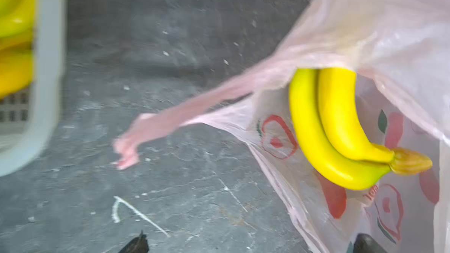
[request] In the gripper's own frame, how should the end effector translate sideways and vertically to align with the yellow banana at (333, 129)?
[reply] Go 8.2 cm to the right and 4.2 cm down.
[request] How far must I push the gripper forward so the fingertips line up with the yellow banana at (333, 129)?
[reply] The yellow banana at (333, 129): 15.3 cm.
